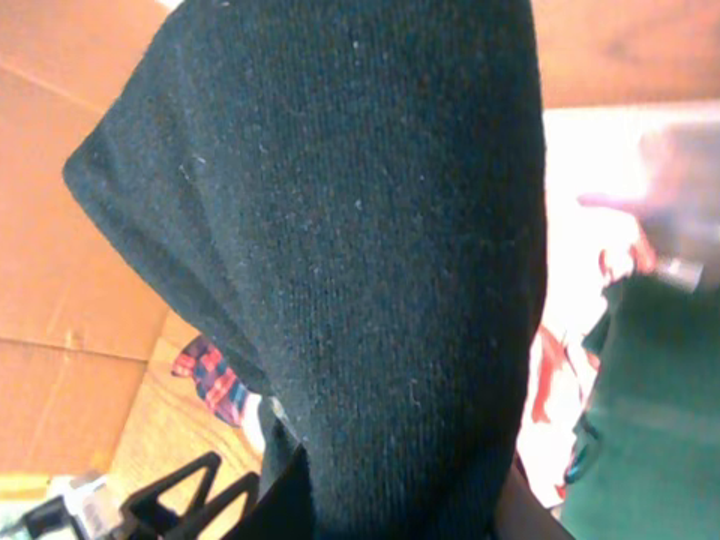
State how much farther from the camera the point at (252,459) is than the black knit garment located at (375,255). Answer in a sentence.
In this image, the point at (252,459) is behind the black knit garment located at (375,255) by roughly 0.540 m.

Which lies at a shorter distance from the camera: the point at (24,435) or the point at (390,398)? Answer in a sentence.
Between the point at (390,398) and the point at (24,435), the nearer to the camera turns out to be the point at (390,398).

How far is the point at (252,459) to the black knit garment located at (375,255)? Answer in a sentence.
The segment joining the point at (252,459) and the black knit garment located at (375,255) has a length of 0.602 m.

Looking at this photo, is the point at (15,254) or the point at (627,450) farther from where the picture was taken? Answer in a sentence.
Between the point at (15,254) and the point at (627,450), the more distant from the lens is the point at (15,254).

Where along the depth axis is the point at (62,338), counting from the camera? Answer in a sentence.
The distance between the lens and the point at (62,338) is 0.838 m.

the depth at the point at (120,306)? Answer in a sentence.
The point at (120,306) appears at a camera distance of 0.881 m.

